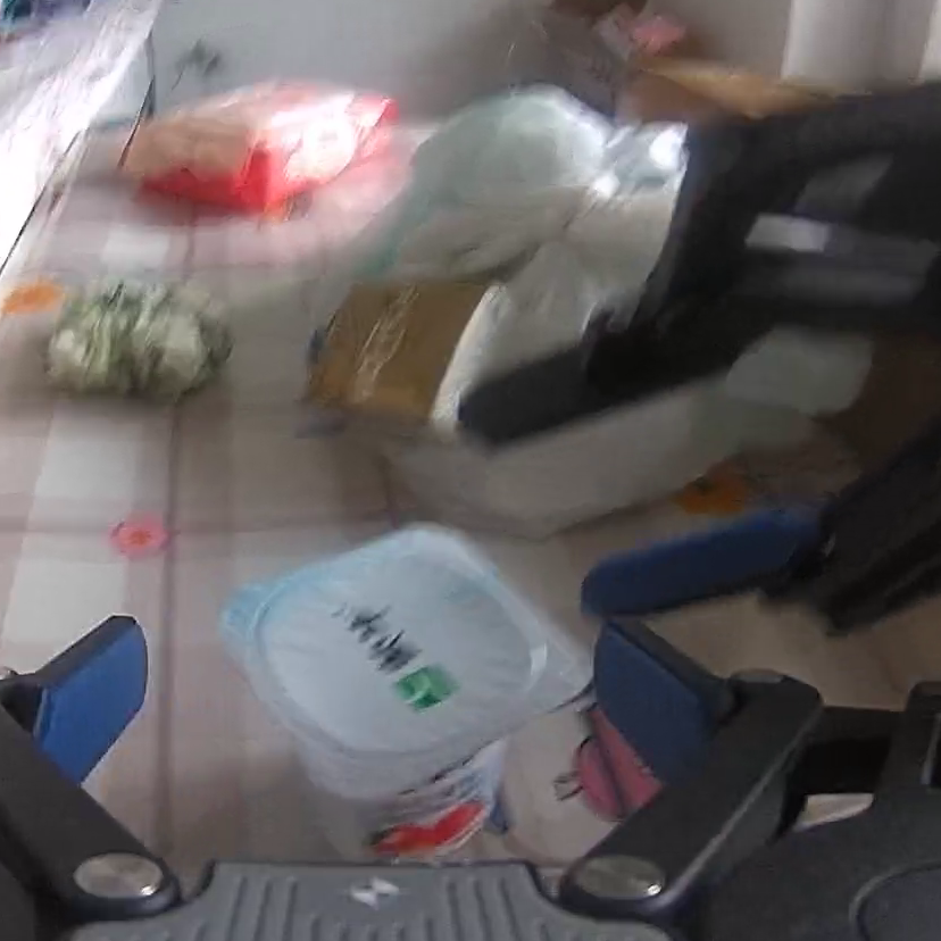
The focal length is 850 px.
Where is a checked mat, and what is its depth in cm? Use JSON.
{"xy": [90, 499], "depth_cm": 30.4}
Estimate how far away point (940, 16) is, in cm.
136.4
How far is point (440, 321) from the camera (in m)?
0.302
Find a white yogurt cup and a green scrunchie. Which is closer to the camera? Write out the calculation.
White yogurt cup: at (408, 669), depth ≈ 17.1 cm
Green scrunchie: at (141, 340), depth ≈ 34.6 cm
Compare the depths: 17.1 < 34.6
Closer to the camera: white yogurt cup
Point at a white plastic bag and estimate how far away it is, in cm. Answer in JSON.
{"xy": [533, 181], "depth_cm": 32.5}
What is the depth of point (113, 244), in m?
0.492
